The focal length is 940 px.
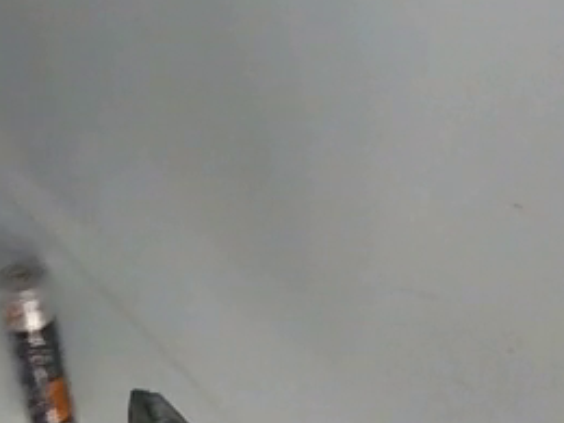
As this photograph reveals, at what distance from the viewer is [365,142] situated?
150 mm

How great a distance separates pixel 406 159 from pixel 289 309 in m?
0.03

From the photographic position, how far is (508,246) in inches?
6.18

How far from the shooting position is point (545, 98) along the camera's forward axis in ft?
0.47

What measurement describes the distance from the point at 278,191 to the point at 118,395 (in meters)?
0.06

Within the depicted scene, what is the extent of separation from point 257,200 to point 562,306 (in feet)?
0.17

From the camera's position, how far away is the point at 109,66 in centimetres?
14.7

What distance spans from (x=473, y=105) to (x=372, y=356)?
0.05 metres

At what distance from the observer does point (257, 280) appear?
165mm

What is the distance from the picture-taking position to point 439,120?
0.15 meters

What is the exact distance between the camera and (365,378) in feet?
0.57

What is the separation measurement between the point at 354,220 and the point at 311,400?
0.129 ft

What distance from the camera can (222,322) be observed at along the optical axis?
17.0 cm

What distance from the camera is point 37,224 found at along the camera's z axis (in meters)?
0.16

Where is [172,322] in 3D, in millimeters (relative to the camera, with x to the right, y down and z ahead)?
(-20, 20, 172)

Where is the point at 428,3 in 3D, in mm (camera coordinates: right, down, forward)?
(19, -28, 139)

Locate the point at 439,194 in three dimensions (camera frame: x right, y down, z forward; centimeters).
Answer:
(2.3, -0.2, 15.3)
